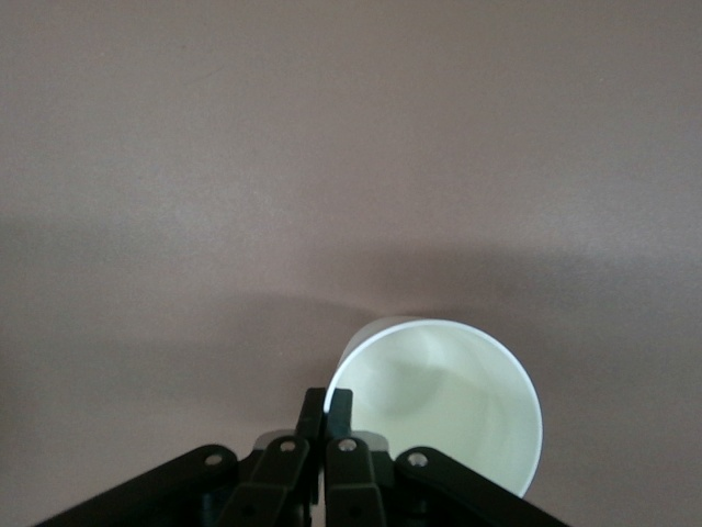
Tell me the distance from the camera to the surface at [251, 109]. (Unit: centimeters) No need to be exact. 24 centimetres
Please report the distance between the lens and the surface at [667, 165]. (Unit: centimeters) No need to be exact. 25 centimetres
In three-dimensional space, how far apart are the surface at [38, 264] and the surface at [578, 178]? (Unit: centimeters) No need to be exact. 32 centimetres
